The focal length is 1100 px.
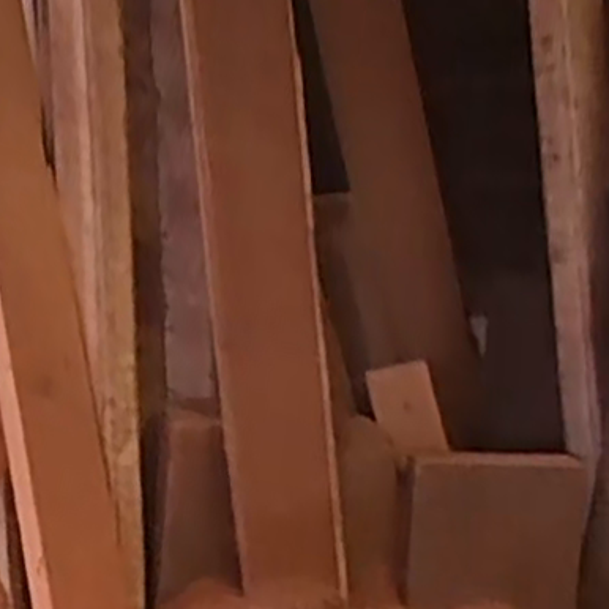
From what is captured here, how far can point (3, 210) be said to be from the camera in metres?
1.139

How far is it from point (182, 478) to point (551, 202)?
1.773 ft

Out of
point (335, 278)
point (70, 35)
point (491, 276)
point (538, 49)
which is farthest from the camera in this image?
point (491, 276)

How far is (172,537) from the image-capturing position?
122.2cm

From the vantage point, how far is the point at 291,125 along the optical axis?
115.9 cm

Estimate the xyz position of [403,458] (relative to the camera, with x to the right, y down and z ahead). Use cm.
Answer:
(11.1, 17.4, 127.5)

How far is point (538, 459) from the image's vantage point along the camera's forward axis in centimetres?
129.6

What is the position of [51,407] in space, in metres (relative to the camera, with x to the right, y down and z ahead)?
(-0.267, 0.109, 1.153)

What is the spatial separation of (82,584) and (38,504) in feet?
0.335

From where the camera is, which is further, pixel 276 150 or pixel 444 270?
pixel 444 270

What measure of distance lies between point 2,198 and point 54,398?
0.220 m

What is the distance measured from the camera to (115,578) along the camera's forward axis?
1.195 metres

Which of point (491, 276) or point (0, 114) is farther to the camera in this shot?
point (491, 276)

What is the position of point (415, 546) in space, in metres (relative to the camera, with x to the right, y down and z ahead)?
(0.126, 0.275, 1.289)

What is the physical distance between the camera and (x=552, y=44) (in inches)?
49.49

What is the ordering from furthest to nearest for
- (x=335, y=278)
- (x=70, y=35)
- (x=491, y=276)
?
(x=491, y=276) > (x=335, y=278) > (x=70, y=35)

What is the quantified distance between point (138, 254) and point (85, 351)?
11.9cm

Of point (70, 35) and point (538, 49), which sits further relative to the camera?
point (538, 49)

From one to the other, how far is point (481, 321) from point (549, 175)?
0.403 meters

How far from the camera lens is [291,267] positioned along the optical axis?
121.3 cm

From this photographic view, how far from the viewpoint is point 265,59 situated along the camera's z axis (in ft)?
3.697

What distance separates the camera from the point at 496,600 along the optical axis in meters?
1.307

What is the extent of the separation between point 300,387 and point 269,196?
0.217 m
